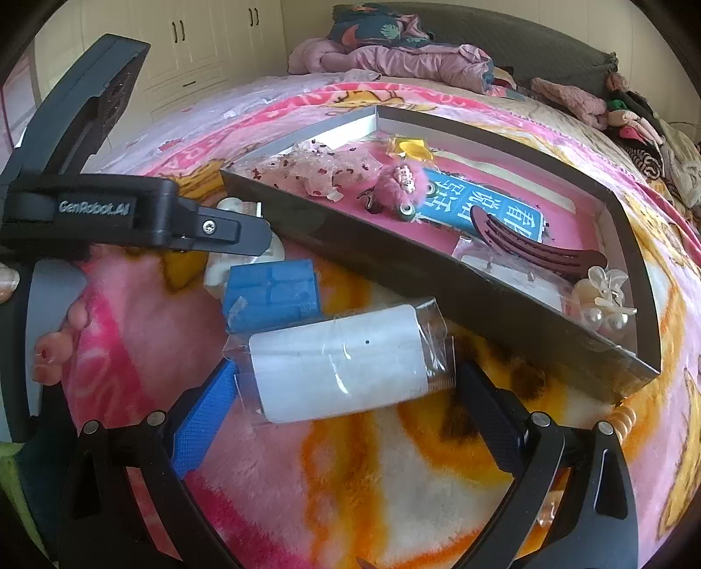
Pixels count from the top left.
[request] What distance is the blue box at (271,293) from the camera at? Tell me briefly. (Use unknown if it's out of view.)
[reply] Around 11.2 cm.
